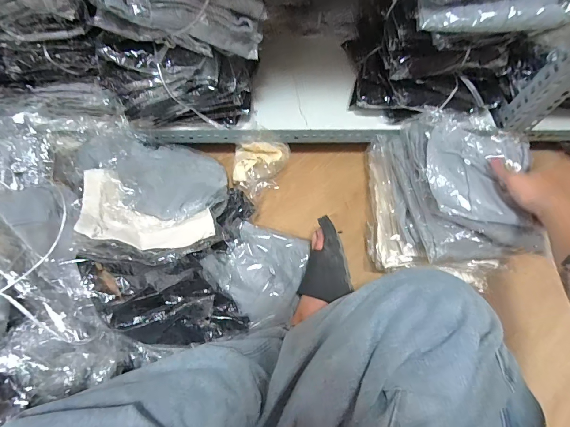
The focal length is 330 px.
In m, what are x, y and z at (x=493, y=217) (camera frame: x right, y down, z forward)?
(0.331, 0.007, 0.536)

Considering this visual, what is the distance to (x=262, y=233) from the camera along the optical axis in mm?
647

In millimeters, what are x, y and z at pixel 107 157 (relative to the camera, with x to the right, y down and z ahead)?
(-340, -108, 613)

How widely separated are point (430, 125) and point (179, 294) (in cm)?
53.3

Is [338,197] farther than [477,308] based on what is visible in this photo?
Yes

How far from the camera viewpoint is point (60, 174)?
63.2 cm

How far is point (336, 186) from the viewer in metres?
0.742

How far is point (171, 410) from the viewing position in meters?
0.365

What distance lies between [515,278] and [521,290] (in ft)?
0.076

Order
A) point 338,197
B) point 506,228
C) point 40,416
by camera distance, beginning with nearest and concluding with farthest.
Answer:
point 40,416 → point 506,228 → point 338,197

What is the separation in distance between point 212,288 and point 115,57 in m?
0.443

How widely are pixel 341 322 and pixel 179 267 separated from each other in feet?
0.902

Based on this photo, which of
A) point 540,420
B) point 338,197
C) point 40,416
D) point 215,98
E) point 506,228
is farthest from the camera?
point 338,197

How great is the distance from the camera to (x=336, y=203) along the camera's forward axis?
0.719 m

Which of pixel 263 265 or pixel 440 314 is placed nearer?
pixel 440 314

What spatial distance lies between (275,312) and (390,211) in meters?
0.289

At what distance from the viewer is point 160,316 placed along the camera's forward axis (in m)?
0.421

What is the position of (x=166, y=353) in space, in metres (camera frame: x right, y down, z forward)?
(-0.182, 0.214, 0.493)

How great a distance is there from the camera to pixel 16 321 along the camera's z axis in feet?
1.390

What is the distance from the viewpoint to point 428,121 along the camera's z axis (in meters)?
0.625

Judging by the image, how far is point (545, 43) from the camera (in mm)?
600

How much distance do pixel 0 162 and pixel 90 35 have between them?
27.2cm

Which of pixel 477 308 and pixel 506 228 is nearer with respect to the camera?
pixel 477 308
